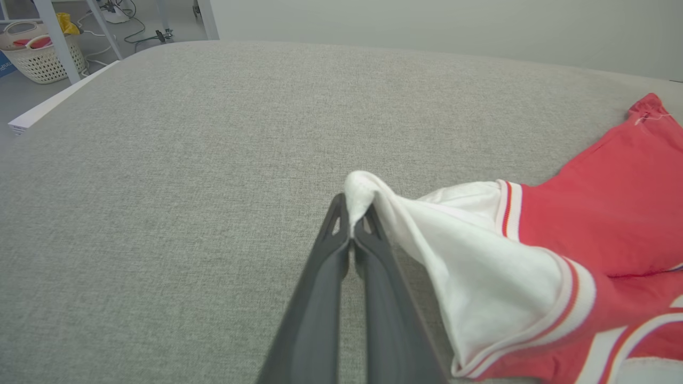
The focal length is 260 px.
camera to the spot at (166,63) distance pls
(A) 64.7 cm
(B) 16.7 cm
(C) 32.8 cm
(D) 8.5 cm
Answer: C
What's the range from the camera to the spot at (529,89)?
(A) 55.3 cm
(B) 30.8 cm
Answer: B
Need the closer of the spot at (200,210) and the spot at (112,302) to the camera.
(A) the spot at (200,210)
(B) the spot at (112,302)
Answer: B
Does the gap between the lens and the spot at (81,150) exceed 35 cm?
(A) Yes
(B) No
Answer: B
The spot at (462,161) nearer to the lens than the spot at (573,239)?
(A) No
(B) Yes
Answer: A
